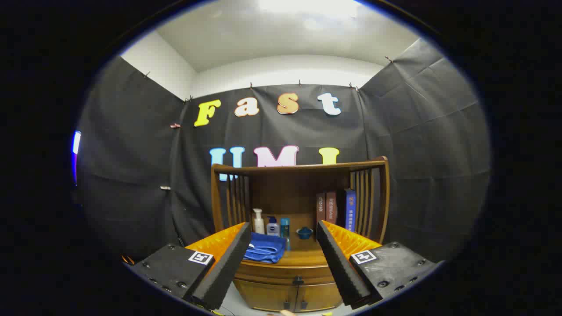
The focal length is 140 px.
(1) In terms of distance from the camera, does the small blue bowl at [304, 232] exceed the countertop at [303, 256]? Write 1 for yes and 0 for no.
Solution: 1
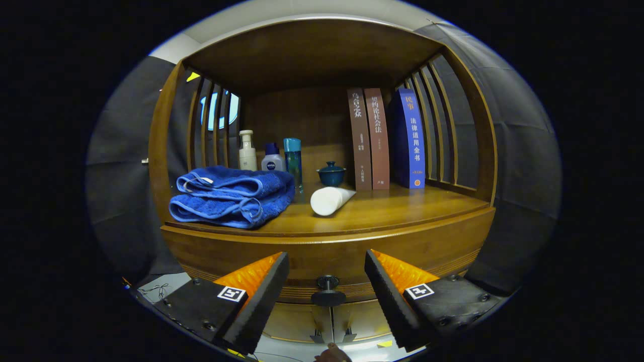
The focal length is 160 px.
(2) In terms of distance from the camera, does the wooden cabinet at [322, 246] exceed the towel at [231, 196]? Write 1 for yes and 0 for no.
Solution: 0
